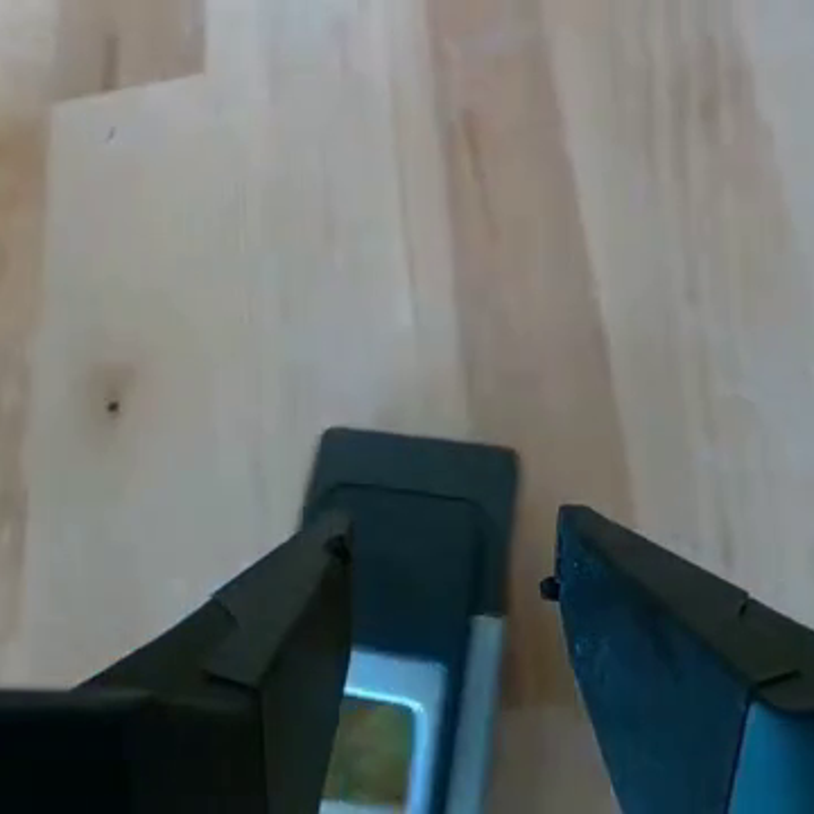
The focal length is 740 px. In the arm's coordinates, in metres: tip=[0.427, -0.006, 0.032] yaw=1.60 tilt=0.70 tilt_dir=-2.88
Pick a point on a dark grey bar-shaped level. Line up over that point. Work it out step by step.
Dark grey bar-shaped level: pixel (405, 598)
Where the gripper would land: (480, 560)
Offset right in the picture ≈ -0.014 m
Offset up in the picture ≈ -0.006 m
Picture right, in the arm's axes = (cos(yaw), sin(yaw)) = (cos(1.60), sin(1.60)) = (-0.029, 1.000)
Picture up, in the arm's axes = (-sin(yaw), cos(yaw)) = (-1.000, -0.029)
Move = offset right × picture right + offset up × picture up = -0.014 × (-0.029, 1.000) + (-0.006) × (-1.000, -0.029) = (0.006, -0.014) m
New position = tip + move = (0.427, -0.006) + (0.006, -0.014) = (0.433, -0.020) m
Distance to move = √(0.006² + (-0.014)²) = 0.015 m
Lined up already (within 0.02 m)? 0.015 < 0.02, so yes
